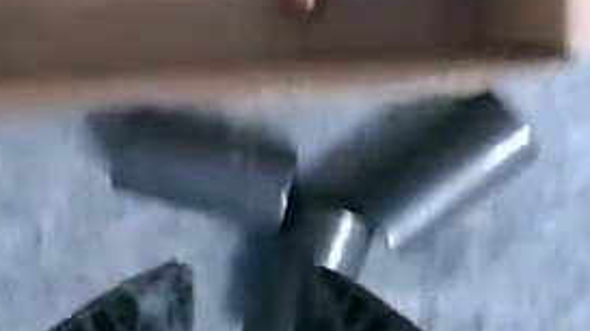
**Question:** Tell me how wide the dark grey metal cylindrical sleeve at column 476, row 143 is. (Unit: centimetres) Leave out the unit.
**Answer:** 1.6

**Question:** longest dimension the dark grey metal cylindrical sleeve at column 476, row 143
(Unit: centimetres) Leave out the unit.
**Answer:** 3.4

